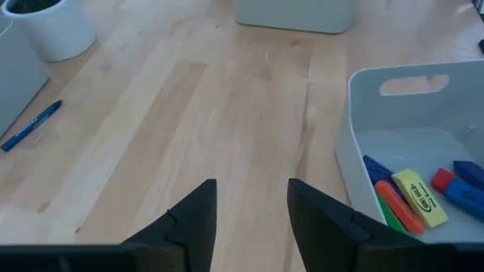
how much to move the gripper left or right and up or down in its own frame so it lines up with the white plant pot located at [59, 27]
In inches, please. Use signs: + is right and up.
-9.9, 3.5
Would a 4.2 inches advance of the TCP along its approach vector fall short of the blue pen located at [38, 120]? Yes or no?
yes
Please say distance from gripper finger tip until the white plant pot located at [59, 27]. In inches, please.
15.9
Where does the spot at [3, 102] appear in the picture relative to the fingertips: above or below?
above
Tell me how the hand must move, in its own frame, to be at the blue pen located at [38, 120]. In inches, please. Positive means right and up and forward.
-9.9, -0.9, 8.5
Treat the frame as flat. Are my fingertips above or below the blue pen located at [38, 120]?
below
